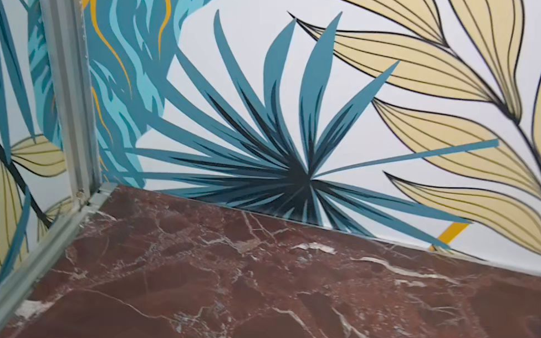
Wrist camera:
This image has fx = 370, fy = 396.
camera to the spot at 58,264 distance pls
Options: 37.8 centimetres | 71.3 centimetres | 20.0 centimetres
37.8 centimetres
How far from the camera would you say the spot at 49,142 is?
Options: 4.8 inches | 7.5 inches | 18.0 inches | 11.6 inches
18.0 inches
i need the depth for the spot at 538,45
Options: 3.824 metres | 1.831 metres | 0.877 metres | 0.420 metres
0.420 metres
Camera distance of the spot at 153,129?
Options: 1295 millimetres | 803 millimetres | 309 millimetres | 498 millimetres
498 millimetres
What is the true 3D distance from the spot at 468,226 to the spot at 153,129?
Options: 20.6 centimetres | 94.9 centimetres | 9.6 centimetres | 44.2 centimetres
44.2 centimetres
